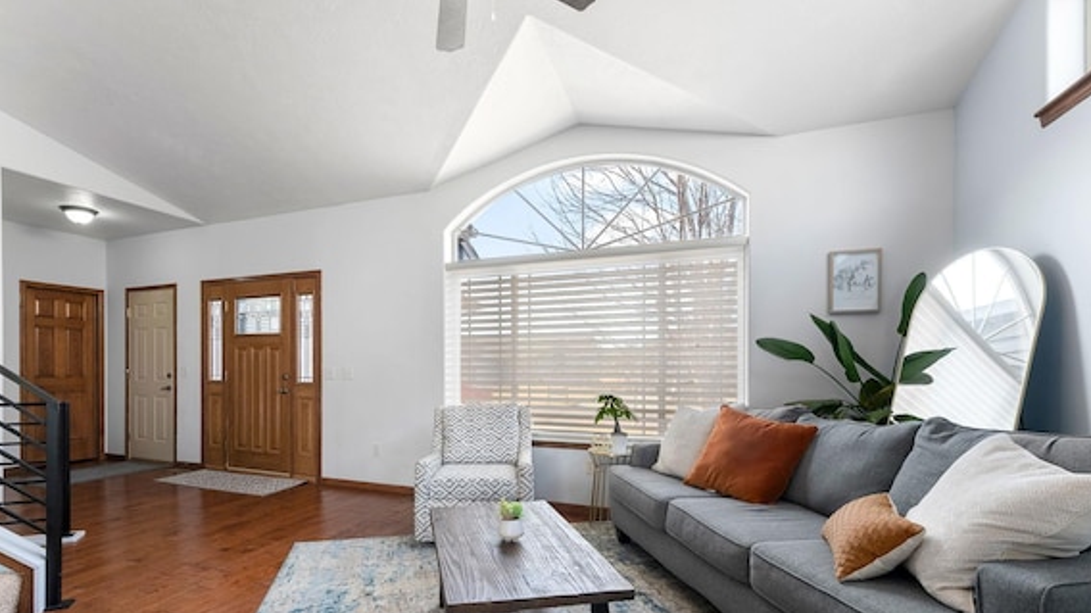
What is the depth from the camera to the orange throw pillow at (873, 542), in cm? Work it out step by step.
Opposite edges: (832, 557), (923, 527)
True size across the view ≈ 29.3 cm
Size in pixels = √((923 - 832)² + (557 - 527)²) = 96 px
Focal length ≈ 560 px
Distance = focal length · true size / size in pixels = 560 · 29.3 / 96 = 170.9 cm
